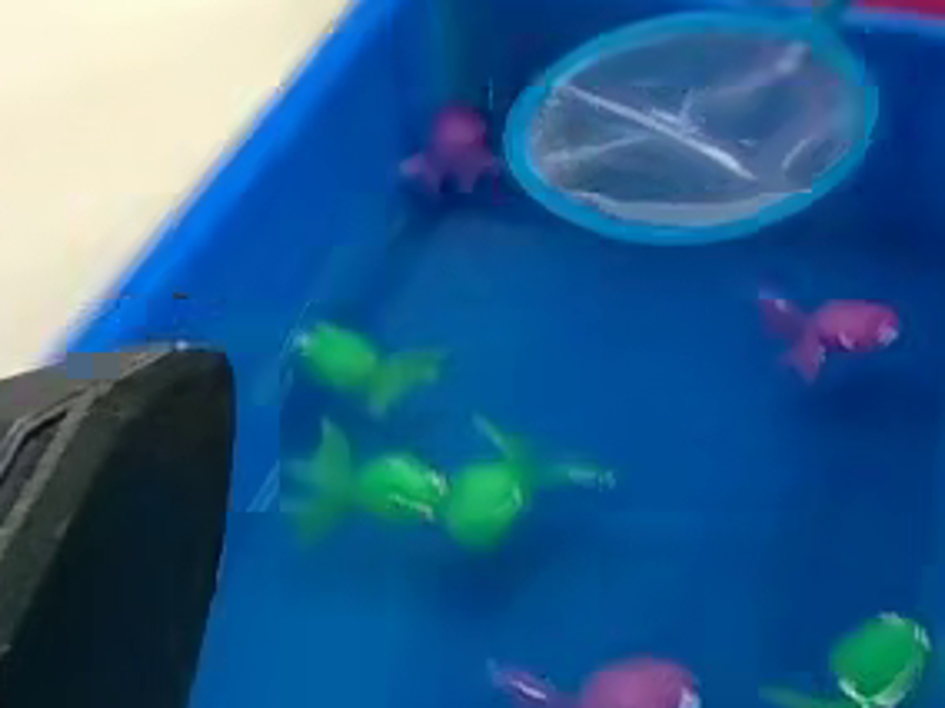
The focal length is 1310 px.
the tiny magenta plastic fish seen at <454, 161> width, estimated: 1in
proximity winner the tiny magenta plastic fish seen at <454, 161> vs the green fish seen at <344, 360>: the green fish
